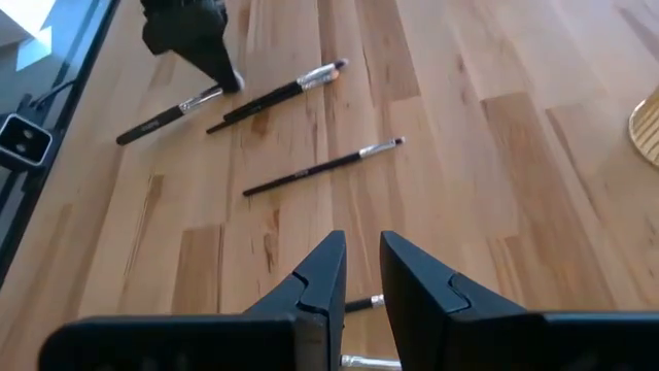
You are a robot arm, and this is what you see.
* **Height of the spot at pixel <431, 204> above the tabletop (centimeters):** 0.0
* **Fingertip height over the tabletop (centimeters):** 12.7
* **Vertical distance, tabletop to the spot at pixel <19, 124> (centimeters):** 4.0
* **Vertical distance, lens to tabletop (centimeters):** 23.2
